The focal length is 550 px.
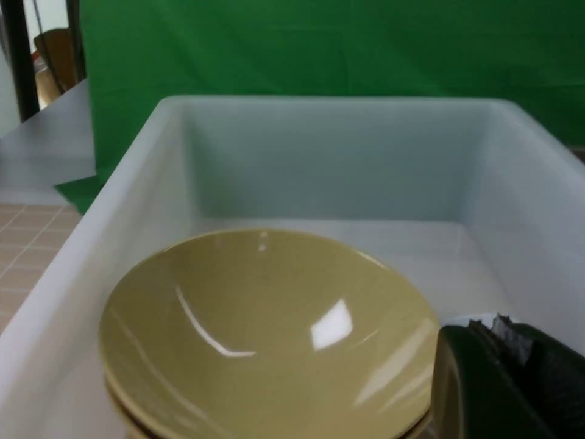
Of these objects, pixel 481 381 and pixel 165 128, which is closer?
pixel 481 381

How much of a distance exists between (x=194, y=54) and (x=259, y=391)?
42.6 cm

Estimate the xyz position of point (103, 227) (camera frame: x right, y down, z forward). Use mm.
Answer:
(-131, 5, 379)

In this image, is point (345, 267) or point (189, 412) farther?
point (345, 267)

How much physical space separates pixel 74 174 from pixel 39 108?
0.607 metres

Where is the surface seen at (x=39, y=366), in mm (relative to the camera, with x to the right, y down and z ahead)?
(-127, 74, 275)

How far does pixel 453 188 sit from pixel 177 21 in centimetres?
38.3

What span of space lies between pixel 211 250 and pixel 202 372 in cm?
9.8

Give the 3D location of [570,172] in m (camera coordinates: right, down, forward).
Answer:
(0.234, -0.040, 0.473)

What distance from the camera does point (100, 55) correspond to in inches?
26.22

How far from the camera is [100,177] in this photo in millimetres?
737

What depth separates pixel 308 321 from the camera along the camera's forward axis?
43.9 cm

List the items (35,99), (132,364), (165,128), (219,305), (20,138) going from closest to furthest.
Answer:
(132,364)
(219,305)
(165,128)
(20,138)
(35,99)

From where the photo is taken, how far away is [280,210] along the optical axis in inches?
26.94

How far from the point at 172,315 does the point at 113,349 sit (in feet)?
0.247

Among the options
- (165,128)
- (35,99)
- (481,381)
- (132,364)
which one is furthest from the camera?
(35,99)

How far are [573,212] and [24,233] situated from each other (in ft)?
1.934

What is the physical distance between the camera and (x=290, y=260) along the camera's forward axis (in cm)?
45.5

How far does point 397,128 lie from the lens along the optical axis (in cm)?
63.7

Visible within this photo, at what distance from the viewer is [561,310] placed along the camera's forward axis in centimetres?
45.6

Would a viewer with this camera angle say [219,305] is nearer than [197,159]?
Yes

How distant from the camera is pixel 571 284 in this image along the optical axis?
445 millimetres

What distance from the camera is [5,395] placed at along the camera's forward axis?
0.244 metres
